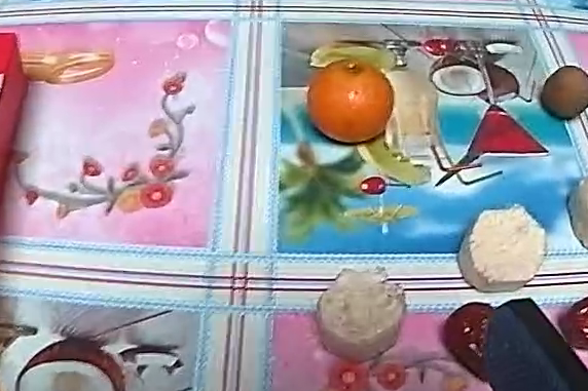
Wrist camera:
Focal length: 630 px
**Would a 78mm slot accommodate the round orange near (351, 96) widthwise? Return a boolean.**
true

